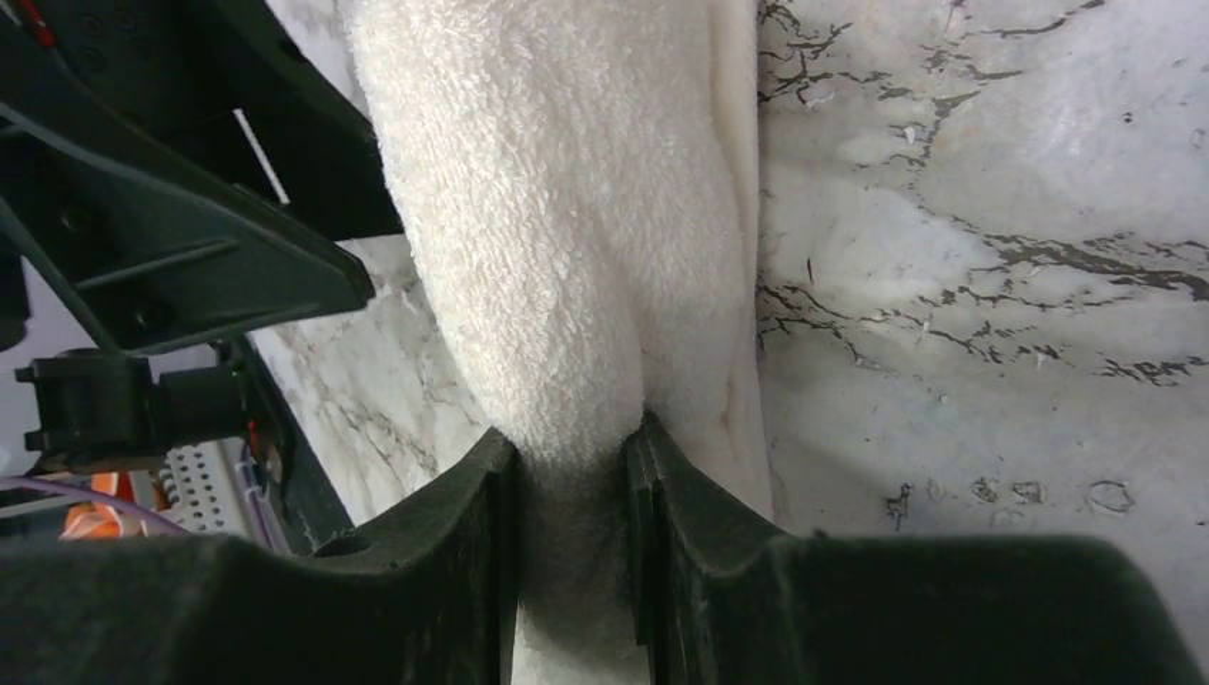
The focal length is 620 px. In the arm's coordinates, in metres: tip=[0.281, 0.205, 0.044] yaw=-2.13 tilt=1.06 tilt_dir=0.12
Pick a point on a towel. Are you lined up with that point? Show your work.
Towel: pixel (565, 107)
Spot straight below the gripper: (676, 401)
Error right in the picture: about 0.022 m, after correcting for the viewing angle (in raw pixels, the point is left of the landing spot)
Error up in the picture: about 0.065 m
Picture right, in the arm's axes = (cos(yaw), sin(yaw)) = (cos(-2.13), sin(-2.13)) = (-0.531, -0.848)
Picture up, in the arm's axes = (-sin(yaw), cos(yaw)) = (0.848, -0.531)
Move = error right * picture right + error up * picture up = 0.022 * (-0.531, -0.848) + 0.065 * (0.848, -0.531) = (0.043, -0.053) m
Goal = tip + move = (0.281, 0.205) + (0.043, -0.053) = (0.324, 0.152) m
Distance to move = sqrt(0.043^2 + (-0.053)^2) = 0.068 m
Lined up (within 0.02 m)? 0.068 >= 0.02, so no
